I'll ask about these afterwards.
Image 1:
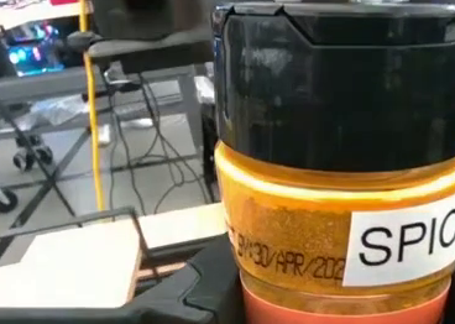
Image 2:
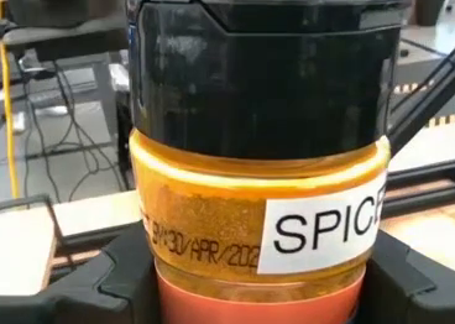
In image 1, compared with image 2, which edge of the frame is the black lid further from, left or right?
Left
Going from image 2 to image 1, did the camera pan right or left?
Left
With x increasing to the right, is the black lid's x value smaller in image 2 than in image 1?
Yes
